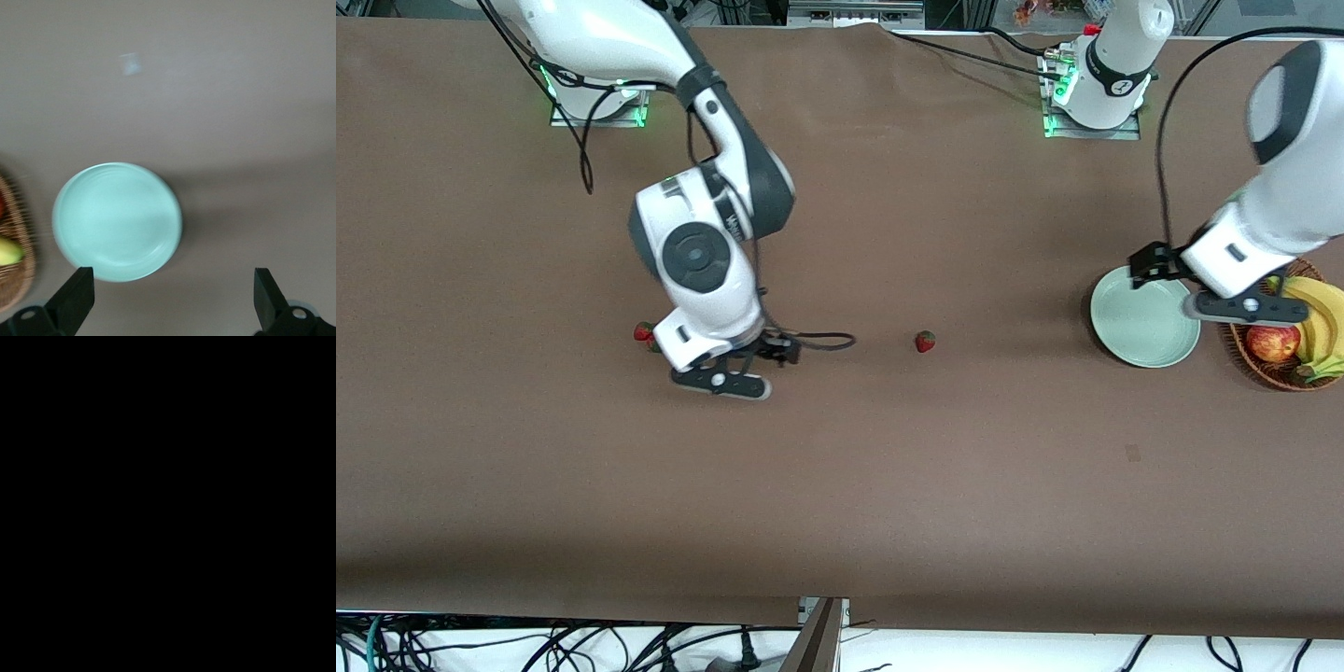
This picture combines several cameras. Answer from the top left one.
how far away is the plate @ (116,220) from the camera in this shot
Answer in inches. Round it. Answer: 18 in.
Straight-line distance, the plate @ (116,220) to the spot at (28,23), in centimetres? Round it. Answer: 33 cm.
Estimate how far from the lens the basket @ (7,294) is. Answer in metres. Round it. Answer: 0.47 m.
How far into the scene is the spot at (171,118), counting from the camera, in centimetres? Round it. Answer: 43 cm.
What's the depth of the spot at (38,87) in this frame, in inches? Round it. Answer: 17 in.
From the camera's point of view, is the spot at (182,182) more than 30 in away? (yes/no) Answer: No.
